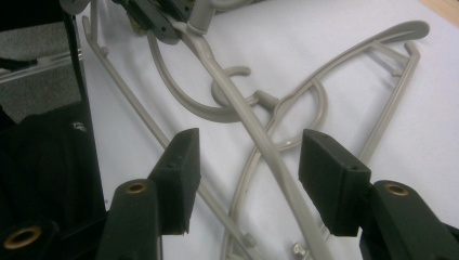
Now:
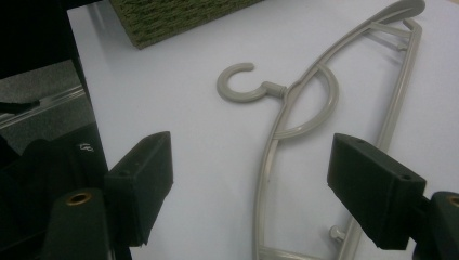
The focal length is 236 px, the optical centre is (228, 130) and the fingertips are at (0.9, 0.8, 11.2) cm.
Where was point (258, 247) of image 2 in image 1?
[225, 254]
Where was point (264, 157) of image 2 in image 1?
[246, 169]
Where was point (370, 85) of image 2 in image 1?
[360, 106]
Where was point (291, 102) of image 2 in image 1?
[281, 115]
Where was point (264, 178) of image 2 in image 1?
[243, 186]
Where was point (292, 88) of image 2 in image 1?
[284, 100]
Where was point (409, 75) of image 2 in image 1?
[399, 100]
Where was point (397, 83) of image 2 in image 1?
[386, 108]
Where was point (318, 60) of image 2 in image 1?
[314, 74]
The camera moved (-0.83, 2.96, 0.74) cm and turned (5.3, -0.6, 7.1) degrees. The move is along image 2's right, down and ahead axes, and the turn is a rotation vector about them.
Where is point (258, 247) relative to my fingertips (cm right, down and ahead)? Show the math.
In image 1: (225, 254)
Lens distortion: small
Without the rotation = (225, 254) rotated by (-5.3, 0.6, -7.1) degrees = (245, 283)
Disparity in y = 283 − 247 = 36 px
Pixels from centre = 283 − 130 = 153 px
Depth = (focal length × move down − pixels from centre × move ahead) / disparity = (236 × 2.96 − 153 × 0.74) / 36 = (698.56 − 113.22) / 36 = 585.34 / 36 = 16.3 cm
Right of the camera = (x − centre x) × depth / focal length = (258 − 228) × 16.3 / 236 = 2.1 cm
Down from the camera = (y − centre y) × depth / focal length = (247 − 130) × 16.3 / 236 = 8.1 cm
Offset = (right, down, depth) − fingertips = (2.1, 8.1, 16.3) − (0.9, 0.8, 11.2) = (1.2, 7.3, 5.1) cm
Between the fingers? no
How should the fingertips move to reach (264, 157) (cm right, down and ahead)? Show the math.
In image 1: (246, 169)
Lens distortion: small
Without the rotation = (246, 169) rotated by (-5.3, 0.6, -7.1) degrees = (255, 189)
Disparity in y = 189 − 157 = 32 px
Pixels from centre = 189 − 130 = 59 px
Depth = (focal length × move down − pixels from centre × move ahead) / disparity = (236 × 2.96 − 59 × 0.74) / 32 = (698.56 − 43.66) / 32 = 654.9 / 32 = 20.5 cm
Right of the camera = (x − centre x) × depth / focal length = (264 − 228) × 20.5 / 236 = 3.1 cm
Down from the camera = (y − centre y) × depth / focal length = (157 − 130) × 20.5 / 236 = 2.3 cm
Offset = (right, down, depth) − fingertips = (3.1, 2.3, 20.5) − (0.9, 0.8, 11.2) = (2.2, 1.5, 9.3) cm
Between the fingers? no
